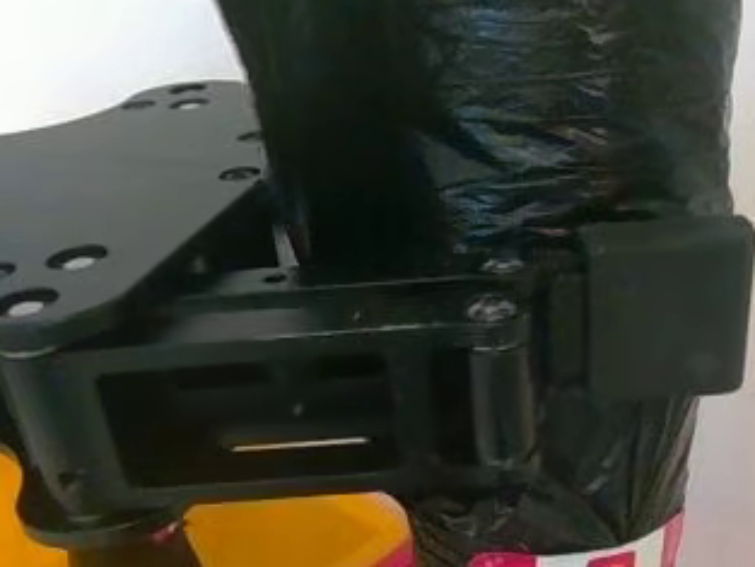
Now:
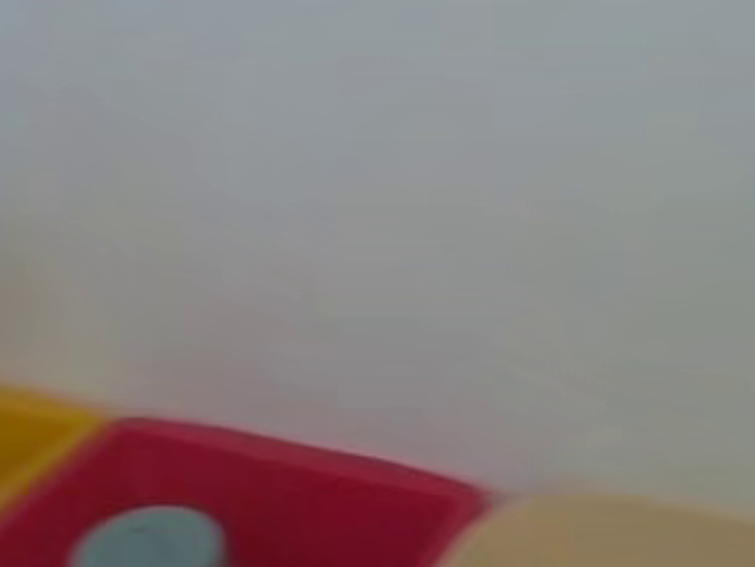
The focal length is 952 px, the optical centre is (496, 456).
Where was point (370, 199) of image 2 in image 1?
out of view
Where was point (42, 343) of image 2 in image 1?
hidden
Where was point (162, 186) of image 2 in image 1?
hidden
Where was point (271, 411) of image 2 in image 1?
out of view
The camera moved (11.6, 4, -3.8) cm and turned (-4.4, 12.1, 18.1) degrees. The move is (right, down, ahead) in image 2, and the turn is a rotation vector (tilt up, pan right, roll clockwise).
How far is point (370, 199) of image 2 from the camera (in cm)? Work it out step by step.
Match in image 1: out of view, so can't triangulate
Estimated depth ≈ 33.3 cm
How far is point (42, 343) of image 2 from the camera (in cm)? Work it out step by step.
Match in image 1: hidden, so can't triangulate
Estimated depth ≈ 42.3 cm
